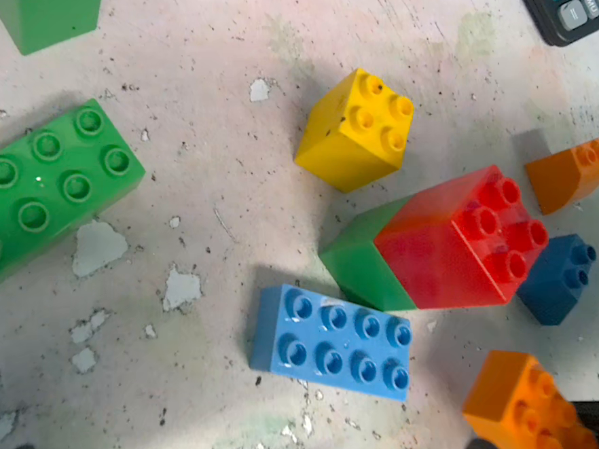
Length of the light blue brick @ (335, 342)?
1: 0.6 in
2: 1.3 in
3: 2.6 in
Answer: 3: 2.6 in
